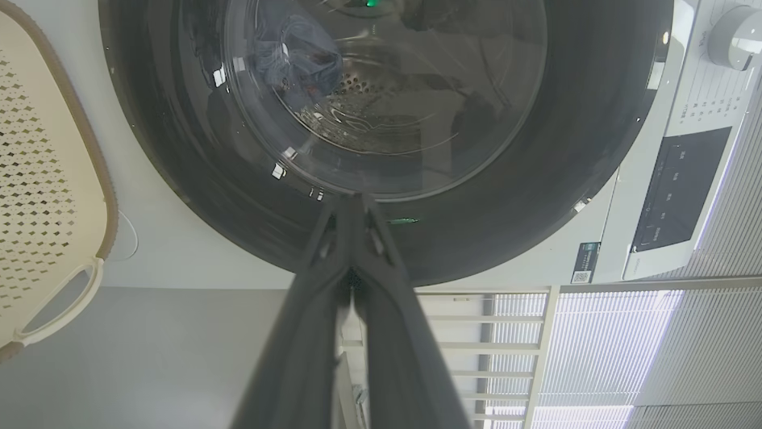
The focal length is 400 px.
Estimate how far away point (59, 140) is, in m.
0.42
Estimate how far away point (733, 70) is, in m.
0.36
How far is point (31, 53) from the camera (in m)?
0.37
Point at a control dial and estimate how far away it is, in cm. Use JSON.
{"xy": [743, 35], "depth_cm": 32.8}
